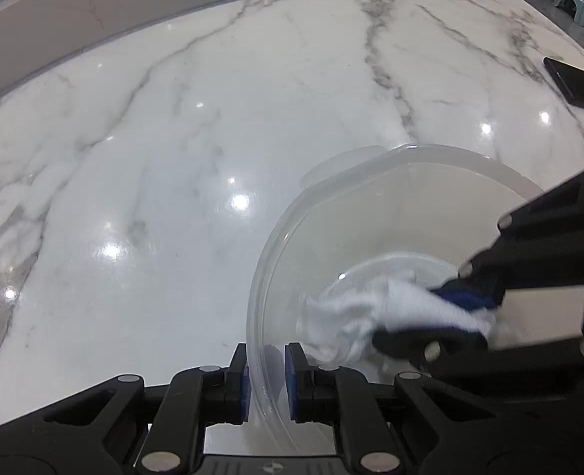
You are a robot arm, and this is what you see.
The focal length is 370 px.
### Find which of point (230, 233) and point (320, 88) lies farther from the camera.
Point (320, 88).

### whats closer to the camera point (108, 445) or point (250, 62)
Point (108, 445).

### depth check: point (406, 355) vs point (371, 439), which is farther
Point (406, 355).

